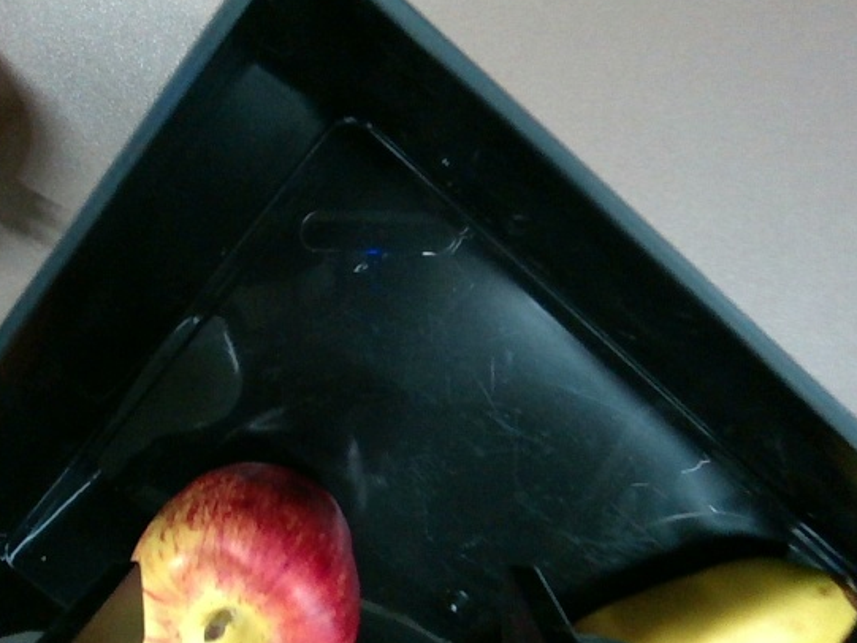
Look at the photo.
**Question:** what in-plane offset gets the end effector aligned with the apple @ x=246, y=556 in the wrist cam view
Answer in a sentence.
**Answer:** To point right at the apple @ x=246, y=556, I need to shift 21 mm left and 10 mm up.

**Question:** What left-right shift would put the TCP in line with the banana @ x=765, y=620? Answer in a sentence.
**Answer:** Taken left-right from the claw, the banana @ x=765, y=620 is located 143 mm right.

